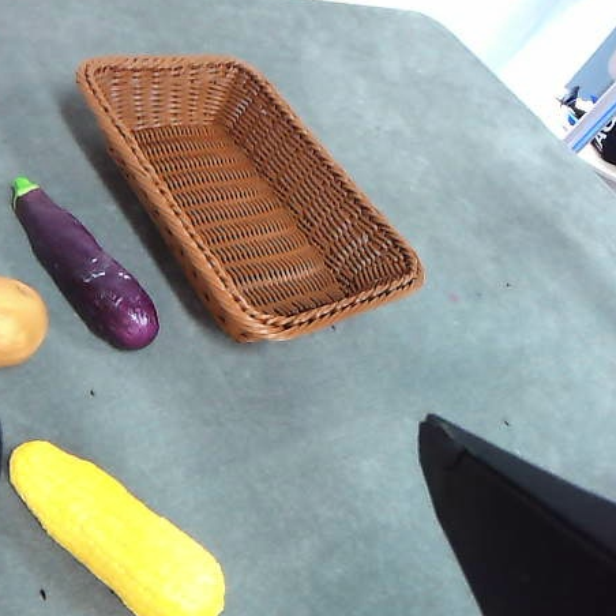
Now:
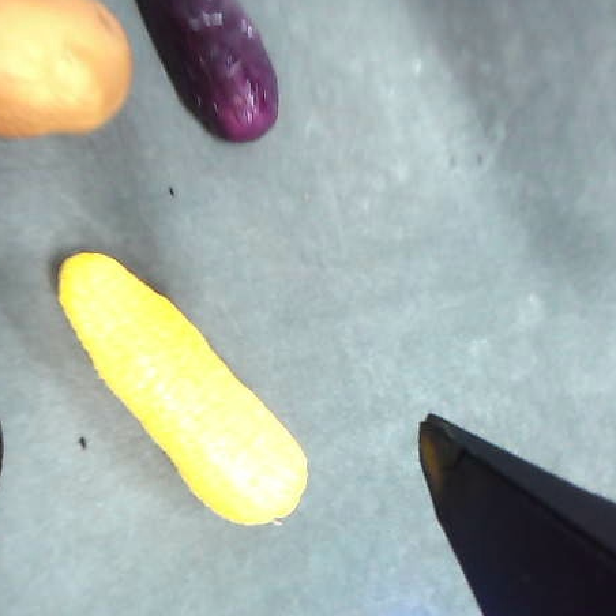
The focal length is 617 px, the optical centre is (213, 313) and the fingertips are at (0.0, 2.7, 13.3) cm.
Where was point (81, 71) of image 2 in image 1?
[8, 323]
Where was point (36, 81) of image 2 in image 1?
out of view
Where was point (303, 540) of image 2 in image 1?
out of view
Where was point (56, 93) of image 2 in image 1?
out of view
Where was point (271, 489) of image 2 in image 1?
[196, 595]
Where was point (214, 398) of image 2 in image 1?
[134, 525]
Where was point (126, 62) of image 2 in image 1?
[41, 312]
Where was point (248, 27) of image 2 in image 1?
[125, 276]
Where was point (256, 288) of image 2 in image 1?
[170, 450]
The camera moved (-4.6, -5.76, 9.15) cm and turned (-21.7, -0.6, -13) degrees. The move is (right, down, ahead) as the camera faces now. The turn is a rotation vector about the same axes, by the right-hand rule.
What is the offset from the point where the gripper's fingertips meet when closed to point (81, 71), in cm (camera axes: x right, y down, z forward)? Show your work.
Match in image 1: (8, 323)
Lens distortion: small
With the camera's turn undone = (8, 323) rotated by (21.7, 0.6, 13) degrees = (30, 30)
Shift in x = 30 - 81 = -51 px
Pixels from centre = 30 - 213 = -183 px
Depth = (focal length * move right - pixels from centre * move ahead) / shift = (617 * (-4.6) - (-183) * 9.15) / (-51) = (-2838.2 - (-1674.45)) / (-51) = -1163.75 / (-51) = 22.8 cm
Right of the camera = (x - centre x) * depth / focal length = (81 - 213) * 22.8 / 617 = -4.9 cm
Down from the camera = (y - centre y) * depth / focal length = (71 - 313) * 22.8 / 617 = -8.9 cm
From the fingertips = (right, down, depth) - fingertips = (-4.9, -8.9, 22.8) - (0.0, 2.7, 13.3) = (-4.9, -11.6, 9.5) cm
Between the fingers? no
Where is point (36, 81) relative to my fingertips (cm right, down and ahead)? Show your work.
Match in image 1: out of view, so can't triangulate
Depth by eye: about 22.1 cm
Right of the camera = (x - centre x) * depth / focal length = (36 - 213) * 22.1 / 617 = -6.3 cm
Down from the camera = (y - centre y) * depth / focal length = (81 - 313) * 22.1 / 617 = -8.3 cm
From the fingertips = (right, down, depth) - fingertips = (-6.3, -8.3, 22.1) - (0.0, 2.7, 13.3) = (-6.3, -11.0, 8.8) cm
Between the fingers? no
